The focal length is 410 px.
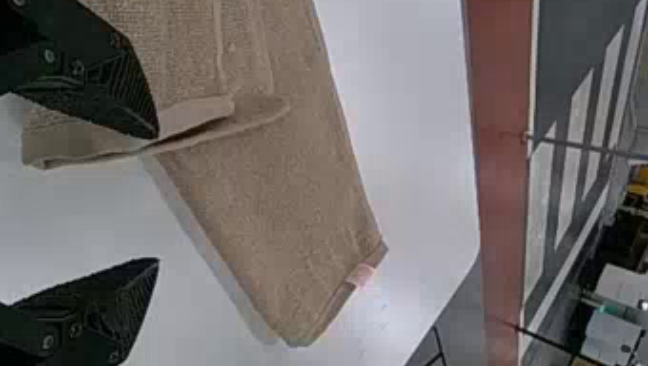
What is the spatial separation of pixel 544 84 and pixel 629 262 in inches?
217.91

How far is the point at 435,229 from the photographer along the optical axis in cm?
60.3

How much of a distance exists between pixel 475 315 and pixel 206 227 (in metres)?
3.74

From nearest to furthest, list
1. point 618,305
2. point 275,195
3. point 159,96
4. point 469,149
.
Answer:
point 159,96 → point 275,195 → point 469,149 → point 618,305

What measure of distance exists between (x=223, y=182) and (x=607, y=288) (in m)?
8.31

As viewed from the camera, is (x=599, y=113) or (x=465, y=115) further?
(x=599, y=113)

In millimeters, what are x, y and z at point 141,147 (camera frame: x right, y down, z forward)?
(-108, -21, 240)

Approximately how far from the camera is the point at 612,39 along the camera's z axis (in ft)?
14.38

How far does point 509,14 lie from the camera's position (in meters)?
2.51

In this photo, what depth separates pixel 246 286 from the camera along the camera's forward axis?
328 millimetres

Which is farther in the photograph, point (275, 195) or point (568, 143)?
point (568, 143)

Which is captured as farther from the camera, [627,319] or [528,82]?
[627,319]

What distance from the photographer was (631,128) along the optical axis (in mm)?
6158

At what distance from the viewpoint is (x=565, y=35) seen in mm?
3312

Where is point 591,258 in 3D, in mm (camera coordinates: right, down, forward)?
(4671, 1323, 7338)

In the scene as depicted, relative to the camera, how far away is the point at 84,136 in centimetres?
21.2

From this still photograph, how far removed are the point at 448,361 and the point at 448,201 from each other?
328.5cm

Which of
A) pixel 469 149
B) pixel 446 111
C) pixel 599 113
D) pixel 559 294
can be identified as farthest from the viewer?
pixel 559 294

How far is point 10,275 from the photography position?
21.7 cm

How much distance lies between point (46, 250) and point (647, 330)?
951.7 cm

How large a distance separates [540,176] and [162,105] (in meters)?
4.12

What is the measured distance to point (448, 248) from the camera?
66.0 cm

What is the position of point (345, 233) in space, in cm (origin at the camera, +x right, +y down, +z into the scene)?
(2.1, 5.1, 41.7)
